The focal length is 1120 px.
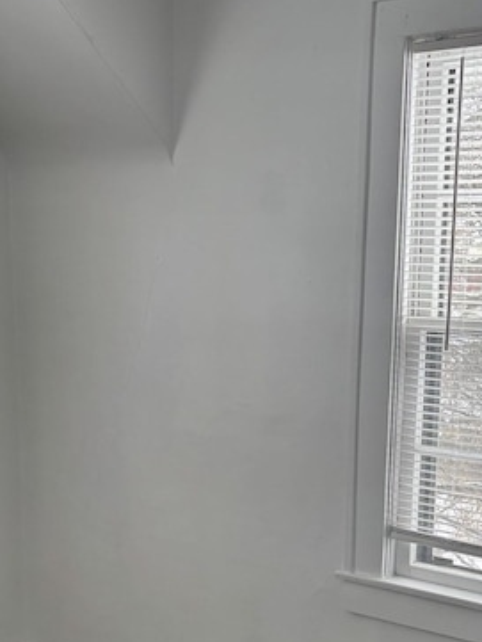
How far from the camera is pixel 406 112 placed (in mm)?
2937

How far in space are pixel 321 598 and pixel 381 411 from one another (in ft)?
1.89

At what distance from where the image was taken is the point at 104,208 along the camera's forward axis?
3.53 m

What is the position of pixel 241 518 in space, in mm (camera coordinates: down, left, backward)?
(588, -2, -3308)

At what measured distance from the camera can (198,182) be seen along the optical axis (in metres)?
3.31

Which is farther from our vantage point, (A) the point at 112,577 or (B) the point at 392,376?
(A) the point at 112,577

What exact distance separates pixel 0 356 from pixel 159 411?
25.6 inches

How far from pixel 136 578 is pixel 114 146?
137 cm

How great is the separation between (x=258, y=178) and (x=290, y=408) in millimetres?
640

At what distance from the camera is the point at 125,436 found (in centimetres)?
357

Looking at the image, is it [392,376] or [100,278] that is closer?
[392,376]

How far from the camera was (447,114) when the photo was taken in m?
2.90

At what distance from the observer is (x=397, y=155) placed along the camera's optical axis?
116 inches

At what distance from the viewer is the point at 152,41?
3.26m

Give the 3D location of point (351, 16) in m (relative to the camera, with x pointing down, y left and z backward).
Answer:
(-0.75, -0.27, -3.00)

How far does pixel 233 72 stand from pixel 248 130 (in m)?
0.17

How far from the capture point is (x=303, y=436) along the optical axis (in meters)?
3.16

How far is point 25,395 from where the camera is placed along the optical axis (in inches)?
150

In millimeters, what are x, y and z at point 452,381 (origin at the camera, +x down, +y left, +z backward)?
(160, -534, -2929)

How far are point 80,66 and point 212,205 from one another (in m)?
0.53

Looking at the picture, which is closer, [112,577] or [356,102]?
[356,102]
